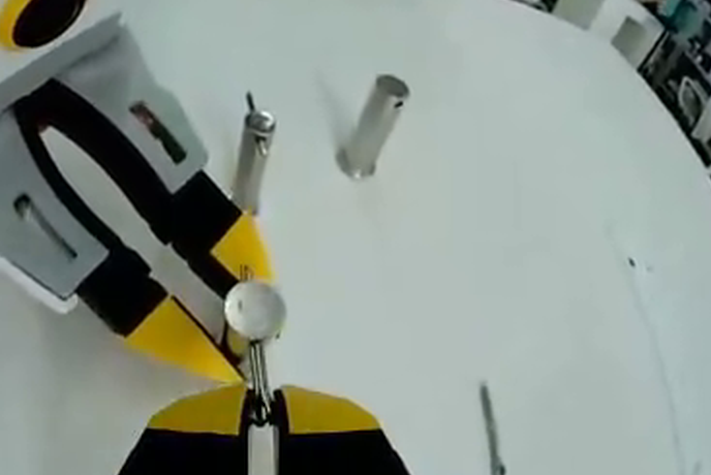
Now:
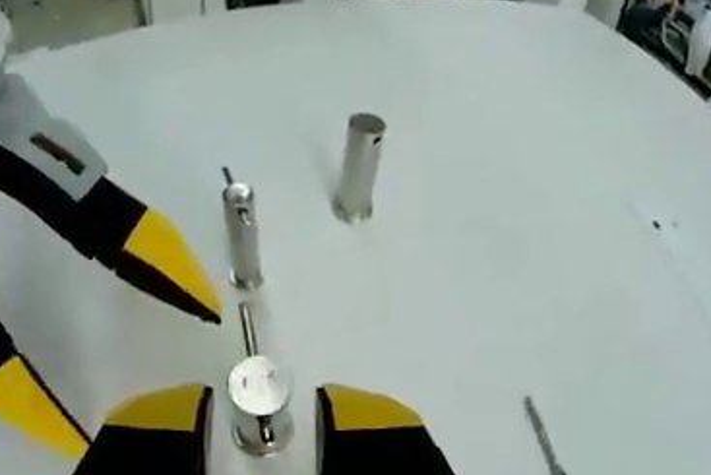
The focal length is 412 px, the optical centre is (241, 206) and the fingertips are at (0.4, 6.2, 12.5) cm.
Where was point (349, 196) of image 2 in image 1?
[356, 151]
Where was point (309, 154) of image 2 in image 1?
[321, 98]
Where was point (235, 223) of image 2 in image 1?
[250, 150]
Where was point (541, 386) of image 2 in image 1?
[497, 378]
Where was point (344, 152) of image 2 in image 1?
[363, 107]
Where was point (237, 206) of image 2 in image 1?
[257, 133]
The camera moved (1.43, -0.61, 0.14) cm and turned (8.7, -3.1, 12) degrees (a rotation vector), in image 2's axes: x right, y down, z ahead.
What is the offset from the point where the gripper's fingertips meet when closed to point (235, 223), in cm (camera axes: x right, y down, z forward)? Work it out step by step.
Match in image 1: (250, 150)
Lens distortion: small
With the camera's turn undone = (250, 150) rotated by (-8.7, 3.1, -12) degrees = (267, 209)
Disparity in x = 267 - 235 = 32 px
Pixels from centre = 267 - 241 = 26 px
Depth = (focal length * move right - pixels from centre * move ahead) / disparity = (412 * 1.43 - 26 * 0.14) / 32 = (589.16 - 3.64) / 32 = 585.52 / 32 = 18.3 cm
Right of the camera = (x - centre x) * depth / focal length = (235 - 241) * 18.3 / 412 = -0.3 cm
Down from the camera = (y - centre y) * depth / focal length = (223 - 206) * 18.3 / 412 = 0.8 cm
From the fingertips = (right, down, depth) - fingertips = (-0.3, 0.8, 18.3) - (0.4, 6.2, 12.5) = (-0.7, -5.4, 5.8) cm
Is that point where the fingertips would close? no
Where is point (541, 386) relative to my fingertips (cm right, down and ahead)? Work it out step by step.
Match in image 1: (497, 378)
Lens distortion: too large to triangulate
Estimated depth: about 15.2 cm
Right of the camera: about 15.2 cm
Down from the camera: about 9.1 cm
From the fingertips = (right, down, depth) - fingertips = (15.2, 9.1, 15.2) - (0.4, 6.2, 12.5) = (14.8, 2.9, 2.7) cm
Is that point where the fingertips would close? no
